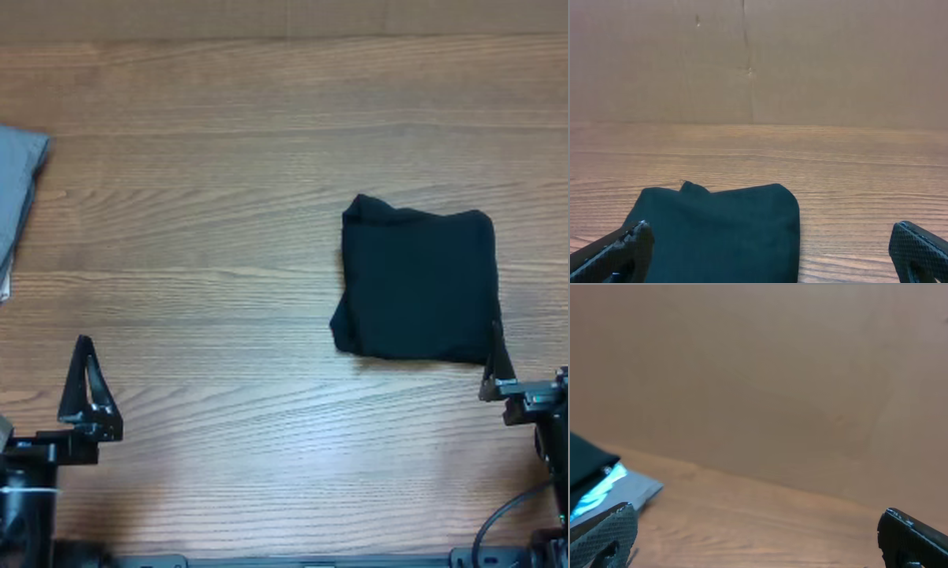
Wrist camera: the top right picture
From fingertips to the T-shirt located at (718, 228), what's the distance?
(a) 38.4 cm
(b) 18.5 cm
(b) 18.5 cm
